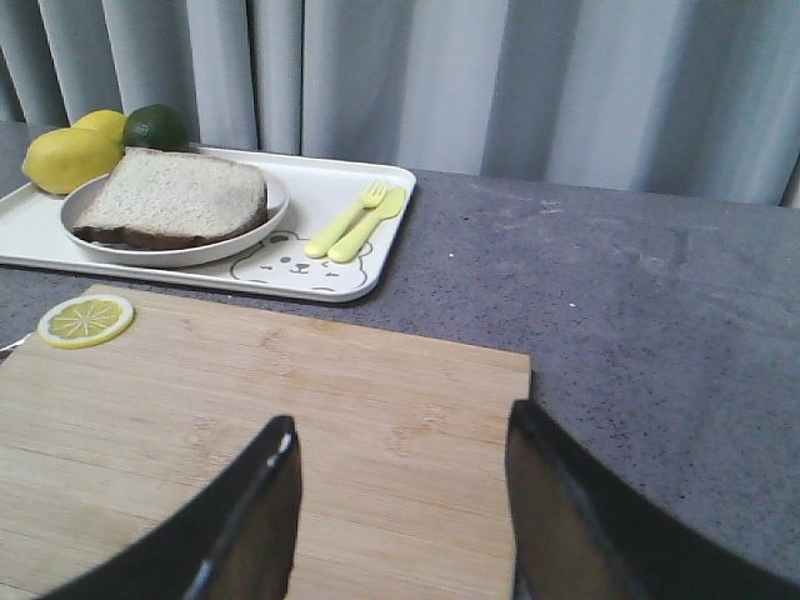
Looking at the image, how far left or right of the fingertips is the plate located at column 109, row 253?
Options: 22.9 cm left | 22.9 cm right
22.9 cm left
Work out how far the gripper fingertips are from the wooden cutting board located at column 118, row 428.
Options: 15.0 cm | 28.2 cm
28.2 cm
how far in front of the tool tip is the plate located at column 109, row 253, along the approach
Options: 254.9 cm | 69.2 cm | 132.8 cm | 36.1 cm
36.1 cm
